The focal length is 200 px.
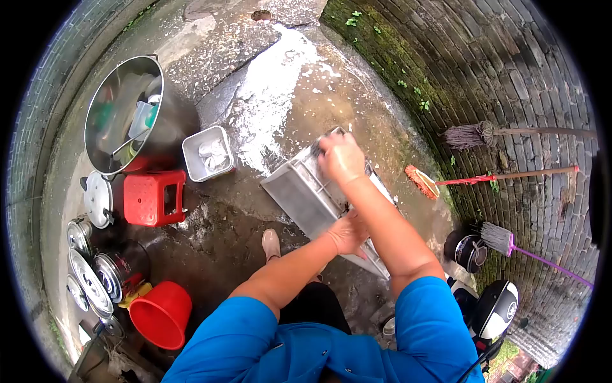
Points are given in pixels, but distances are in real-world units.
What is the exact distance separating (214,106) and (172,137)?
1.196ft

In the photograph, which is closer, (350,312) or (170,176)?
(170,176)

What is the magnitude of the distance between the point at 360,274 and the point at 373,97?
3.961 ft

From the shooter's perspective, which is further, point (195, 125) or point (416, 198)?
point (416, 198)

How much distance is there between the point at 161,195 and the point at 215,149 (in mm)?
349

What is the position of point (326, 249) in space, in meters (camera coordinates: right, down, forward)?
(0.040, 0.105, 0.409)

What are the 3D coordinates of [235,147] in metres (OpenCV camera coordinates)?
(-0.405, -0.295, 1.027)

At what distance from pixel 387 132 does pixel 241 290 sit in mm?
1255

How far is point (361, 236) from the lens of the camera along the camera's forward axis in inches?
17.63

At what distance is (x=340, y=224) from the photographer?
447 millimetres

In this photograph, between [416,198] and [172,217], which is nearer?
[172,217]

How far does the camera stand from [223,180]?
1.02m

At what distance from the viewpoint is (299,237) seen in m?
1.15

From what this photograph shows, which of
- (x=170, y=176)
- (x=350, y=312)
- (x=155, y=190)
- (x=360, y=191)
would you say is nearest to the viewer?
(x=360, y=191)

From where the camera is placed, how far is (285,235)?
113.5cm

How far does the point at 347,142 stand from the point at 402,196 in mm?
1047

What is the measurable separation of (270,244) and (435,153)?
127.5 centimetres

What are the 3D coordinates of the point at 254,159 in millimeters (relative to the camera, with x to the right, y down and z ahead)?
(-290, -225, 1048)

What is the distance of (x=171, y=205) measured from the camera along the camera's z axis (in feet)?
3.49

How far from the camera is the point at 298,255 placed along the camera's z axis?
364 millimetres

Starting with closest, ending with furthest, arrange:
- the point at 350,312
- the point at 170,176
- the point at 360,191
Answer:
the point at 360,191
the point at 170,176
the point at 350,312

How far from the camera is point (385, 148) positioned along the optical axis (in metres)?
1.20

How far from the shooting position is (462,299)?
3.002ft
